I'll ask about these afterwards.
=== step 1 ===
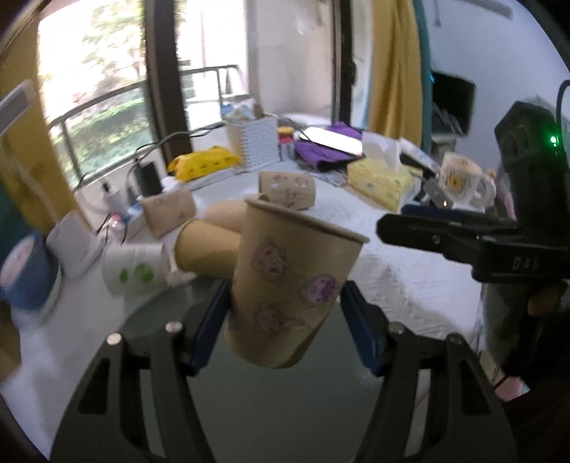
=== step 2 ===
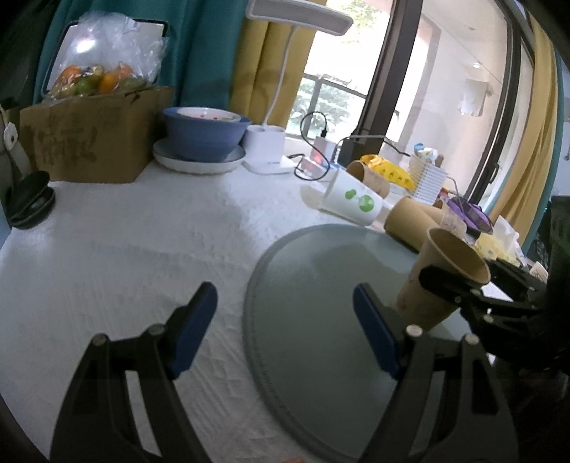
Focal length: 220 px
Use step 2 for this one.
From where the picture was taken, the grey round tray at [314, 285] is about 200 millimetres away.
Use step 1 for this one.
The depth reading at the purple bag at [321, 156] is 463 millimetres.
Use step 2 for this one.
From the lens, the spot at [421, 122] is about 1820 millimetres away.
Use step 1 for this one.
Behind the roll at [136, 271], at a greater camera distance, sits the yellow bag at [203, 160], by 205 millimetres.
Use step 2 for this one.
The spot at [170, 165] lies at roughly 302 millimetres from the camera.
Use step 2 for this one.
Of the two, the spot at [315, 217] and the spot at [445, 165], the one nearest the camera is the spot at [315, 217].
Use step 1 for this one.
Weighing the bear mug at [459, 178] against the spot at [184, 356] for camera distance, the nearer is the spot at [184, 356].
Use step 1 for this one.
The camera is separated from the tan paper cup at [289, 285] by 93 millimetres.
